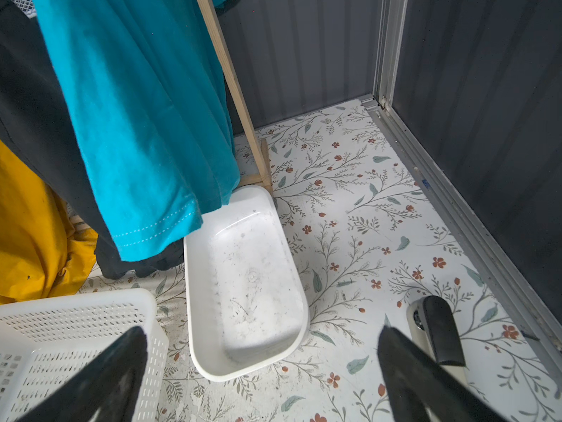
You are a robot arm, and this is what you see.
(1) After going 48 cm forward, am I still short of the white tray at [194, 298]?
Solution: no
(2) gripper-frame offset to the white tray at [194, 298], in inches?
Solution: It's 4.2 in to the left, 7.3 in down and 7.7 in forward in the gripper's frame.
